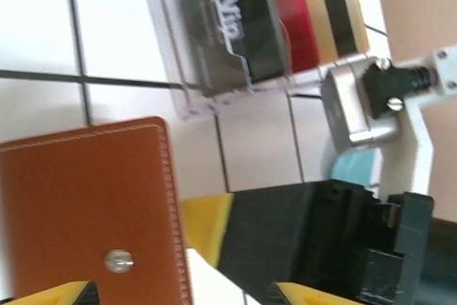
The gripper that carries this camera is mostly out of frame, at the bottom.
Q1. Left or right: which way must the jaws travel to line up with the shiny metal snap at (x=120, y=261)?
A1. left

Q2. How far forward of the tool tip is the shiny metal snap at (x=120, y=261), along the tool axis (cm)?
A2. 4.3 centimeters

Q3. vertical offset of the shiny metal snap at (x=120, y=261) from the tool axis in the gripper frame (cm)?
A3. down: 2.5 centimeters

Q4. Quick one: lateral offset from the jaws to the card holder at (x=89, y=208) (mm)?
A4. left: 36 millimeters

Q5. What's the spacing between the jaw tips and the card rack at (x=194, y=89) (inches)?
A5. 6.7 inches

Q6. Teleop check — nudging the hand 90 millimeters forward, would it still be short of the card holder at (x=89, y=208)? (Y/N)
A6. N

